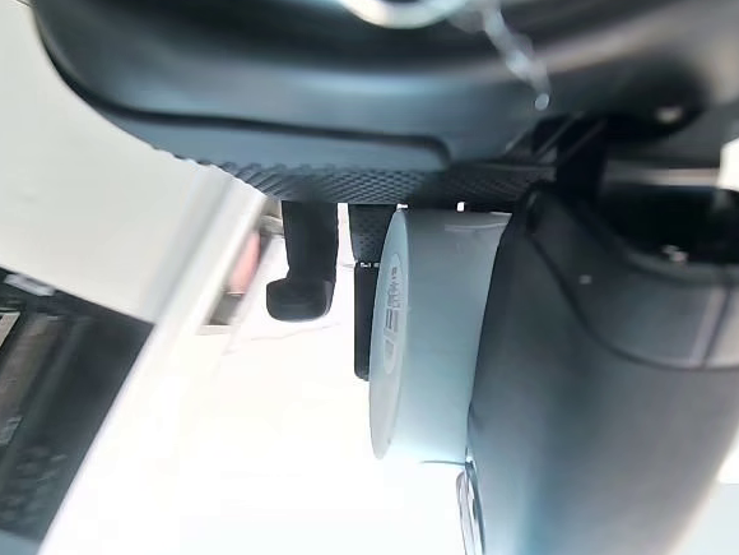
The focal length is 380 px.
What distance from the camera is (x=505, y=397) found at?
60mm

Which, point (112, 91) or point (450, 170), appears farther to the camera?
point (450, 170)

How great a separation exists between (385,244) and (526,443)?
0.08 metres

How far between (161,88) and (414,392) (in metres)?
0.06

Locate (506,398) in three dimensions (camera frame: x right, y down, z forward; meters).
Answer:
(0.022, 0.020, 0.059)

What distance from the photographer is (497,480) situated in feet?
0.20

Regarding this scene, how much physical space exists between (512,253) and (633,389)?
2.6 cm

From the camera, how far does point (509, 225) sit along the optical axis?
0.213 ft

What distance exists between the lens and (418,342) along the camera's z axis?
0.240 ft

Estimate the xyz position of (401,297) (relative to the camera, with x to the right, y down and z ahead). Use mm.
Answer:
(7, 5, 83)

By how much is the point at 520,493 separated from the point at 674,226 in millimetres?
43

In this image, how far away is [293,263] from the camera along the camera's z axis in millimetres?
148

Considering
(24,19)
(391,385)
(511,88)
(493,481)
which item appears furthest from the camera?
(24,19)

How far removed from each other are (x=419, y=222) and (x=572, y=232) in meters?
0.05

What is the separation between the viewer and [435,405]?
0.07 meters

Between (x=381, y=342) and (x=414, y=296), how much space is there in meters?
0.04

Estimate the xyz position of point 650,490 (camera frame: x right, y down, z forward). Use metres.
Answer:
(0.035, 0.027, 0.043)

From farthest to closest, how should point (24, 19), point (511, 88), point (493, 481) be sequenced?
point (24, 19), point (493, 481), point (511, 88)

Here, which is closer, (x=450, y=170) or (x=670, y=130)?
(x=670, y=130)

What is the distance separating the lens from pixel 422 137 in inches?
2.02

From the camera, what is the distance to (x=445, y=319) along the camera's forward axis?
0.239 feet

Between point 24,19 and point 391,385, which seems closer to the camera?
point 391,385

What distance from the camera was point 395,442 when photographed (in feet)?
0.25
